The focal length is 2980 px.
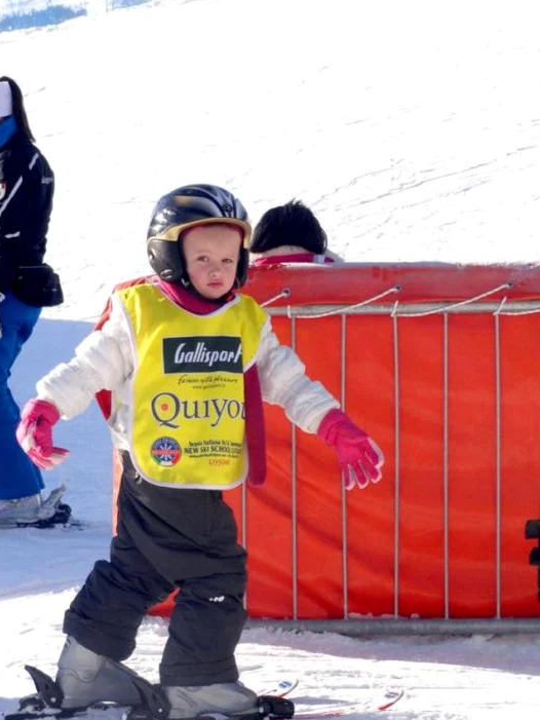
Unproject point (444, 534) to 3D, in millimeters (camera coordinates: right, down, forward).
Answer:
(541, 543, 9257)

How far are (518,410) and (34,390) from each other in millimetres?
11289

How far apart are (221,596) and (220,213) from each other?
0.95 meters

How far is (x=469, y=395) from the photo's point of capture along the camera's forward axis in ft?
30.2

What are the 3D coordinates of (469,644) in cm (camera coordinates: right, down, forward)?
(62, 88, 920)

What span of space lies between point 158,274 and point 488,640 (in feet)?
7.28

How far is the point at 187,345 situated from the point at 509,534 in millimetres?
2161

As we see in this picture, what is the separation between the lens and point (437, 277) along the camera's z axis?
907 cm

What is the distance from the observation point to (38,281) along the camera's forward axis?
41.5 feet

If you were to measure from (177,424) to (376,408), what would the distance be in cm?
193

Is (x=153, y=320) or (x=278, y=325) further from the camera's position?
(x=278, y=325)

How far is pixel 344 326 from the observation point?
362 inches

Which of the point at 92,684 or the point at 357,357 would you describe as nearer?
the point at 92,684

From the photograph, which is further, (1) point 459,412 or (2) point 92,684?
(1) point 459,412

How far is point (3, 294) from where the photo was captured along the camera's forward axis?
41.2ft

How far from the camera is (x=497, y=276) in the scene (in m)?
9.05

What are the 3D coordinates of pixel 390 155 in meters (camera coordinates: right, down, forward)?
(1.46, -2.47, 35.99)

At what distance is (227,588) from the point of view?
7.40 meters

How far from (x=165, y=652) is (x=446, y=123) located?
101ft

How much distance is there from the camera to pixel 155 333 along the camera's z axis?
743 cm

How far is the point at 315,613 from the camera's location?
9.40 meters
